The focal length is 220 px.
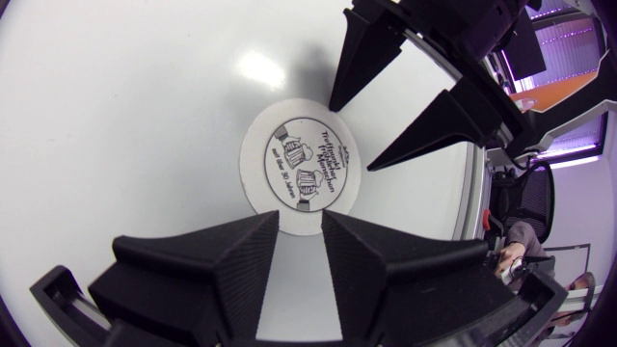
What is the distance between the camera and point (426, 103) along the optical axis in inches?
10.52

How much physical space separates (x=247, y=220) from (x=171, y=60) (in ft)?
0.395

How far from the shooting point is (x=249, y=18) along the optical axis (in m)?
0.156

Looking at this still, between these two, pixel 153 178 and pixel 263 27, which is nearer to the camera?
pixel 153 178

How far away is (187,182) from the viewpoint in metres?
0.122

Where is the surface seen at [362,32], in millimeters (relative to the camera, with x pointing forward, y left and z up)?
(129, -45, 86)

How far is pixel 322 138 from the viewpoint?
17.2 centimetres

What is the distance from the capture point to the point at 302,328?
0.141 metres

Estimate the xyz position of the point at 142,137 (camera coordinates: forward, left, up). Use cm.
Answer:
(11.1, 9.7, 1.2)

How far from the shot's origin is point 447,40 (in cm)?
8.3

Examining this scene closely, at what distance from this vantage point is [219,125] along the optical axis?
0.136 m

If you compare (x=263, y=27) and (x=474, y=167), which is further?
(x=474, y=167)

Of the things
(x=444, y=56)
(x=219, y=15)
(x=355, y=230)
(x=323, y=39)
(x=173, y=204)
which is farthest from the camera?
(x=323, y=39)

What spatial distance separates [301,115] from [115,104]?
13.7cm

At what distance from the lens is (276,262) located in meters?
0.141

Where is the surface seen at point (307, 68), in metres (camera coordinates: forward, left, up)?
(0.175, -0.008, 0.074)

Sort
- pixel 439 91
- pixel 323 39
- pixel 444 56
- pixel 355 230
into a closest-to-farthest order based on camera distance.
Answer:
pixel 355 230 → pixel 444 56 → pixel 323 39 → pixel 439 91

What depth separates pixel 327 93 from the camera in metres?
0.182

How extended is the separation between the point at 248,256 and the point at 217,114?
0.330ft

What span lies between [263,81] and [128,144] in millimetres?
105

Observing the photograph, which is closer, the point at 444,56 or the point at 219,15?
the point at 444,56

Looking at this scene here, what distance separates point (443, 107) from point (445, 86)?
1.041ft

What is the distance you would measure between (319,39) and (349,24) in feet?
0.182
